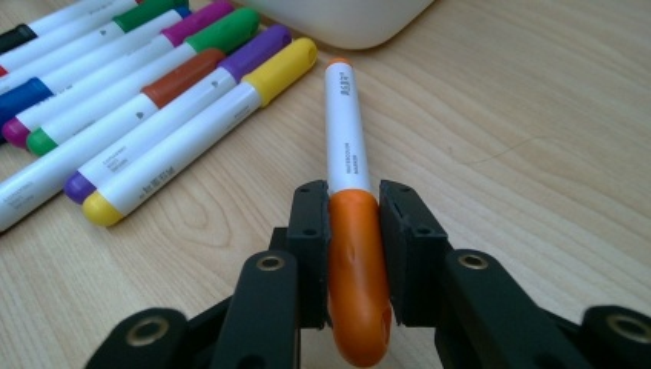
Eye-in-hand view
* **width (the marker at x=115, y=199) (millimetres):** 14
